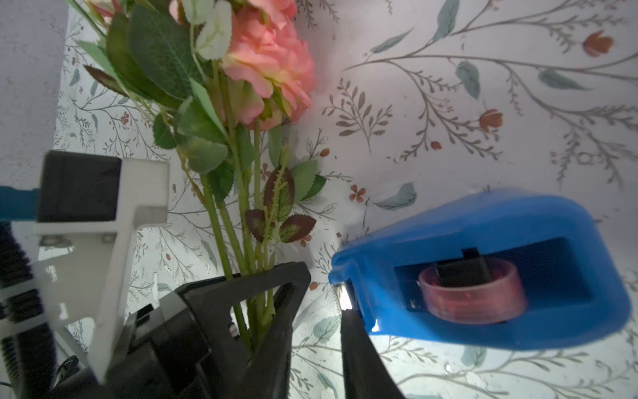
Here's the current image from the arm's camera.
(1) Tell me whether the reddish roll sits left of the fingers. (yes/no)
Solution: no
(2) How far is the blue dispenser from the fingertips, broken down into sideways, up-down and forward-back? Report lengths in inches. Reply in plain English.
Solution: The move that takes the tool tip to the blue dispenser, in its own frame, is 2.6 inches right, 0.9 inches up and 0.2 inches forward.
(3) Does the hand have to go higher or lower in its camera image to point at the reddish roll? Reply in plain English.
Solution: For pointing at the reddish roll, the required shift in the wrist image is up.
